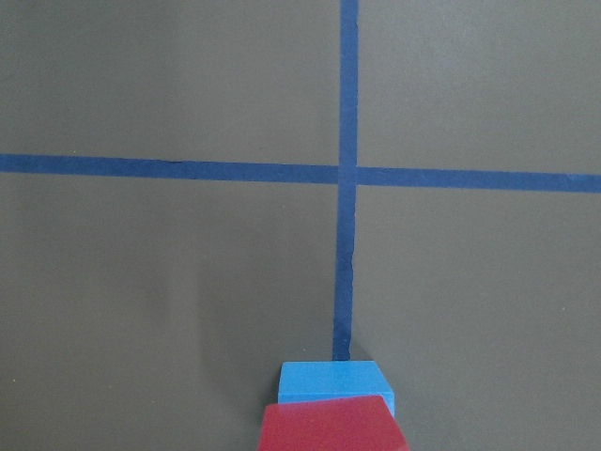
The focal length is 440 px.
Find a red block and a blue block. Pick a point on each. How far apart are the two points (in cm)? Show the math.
Red block: pixel (360, 423), depth ≈ 15.9 cm
Blue block: pixel (295, 387), depth ≈ 20.1 cm
Gap in the image plane ≈ 2.4 cm
Depth gap = 20.1 - 15.9 = 4.2 cm
Total distance = sqrt(gap in the image plane^2 + depth gap^2) = sqrt(2.4^2 + 4.2^2) = 4.8 cm
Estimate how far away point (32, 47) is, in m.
0.236
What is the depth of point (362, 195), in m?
0.237
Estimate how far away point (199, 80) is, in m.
0.237
